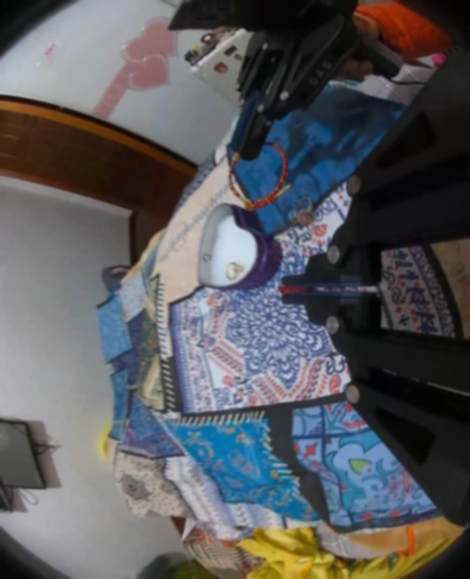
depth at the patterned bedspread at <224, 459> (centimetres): 21.1
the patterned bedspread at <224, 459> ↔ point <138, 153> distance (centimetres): 199.5
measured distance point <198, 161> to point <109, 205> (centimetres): 121.0
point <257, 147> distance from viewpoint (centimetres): 15.1
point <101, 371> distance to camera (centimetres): 117.4
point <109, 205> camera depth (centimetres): 185.8
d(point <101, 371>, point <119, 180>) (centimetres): 159.4
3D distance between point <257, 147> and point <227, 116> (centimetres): 116.7
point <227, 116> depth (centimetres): 95.9
